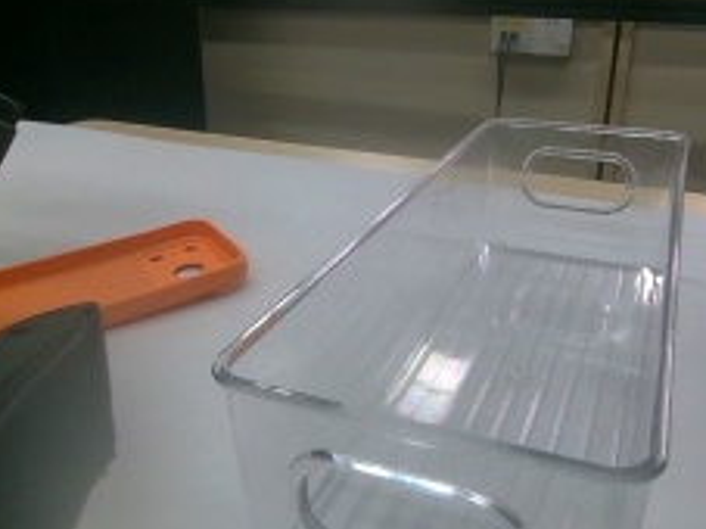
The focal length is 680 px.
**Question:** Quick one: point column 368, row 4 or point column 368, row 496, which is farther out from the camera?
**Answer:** point column 368, row 4

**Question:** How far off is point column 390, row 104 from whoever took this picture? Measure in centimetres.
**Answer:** 168.5 cm

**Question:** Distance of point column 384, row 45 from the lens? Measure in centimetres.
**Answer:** 163.1 cm

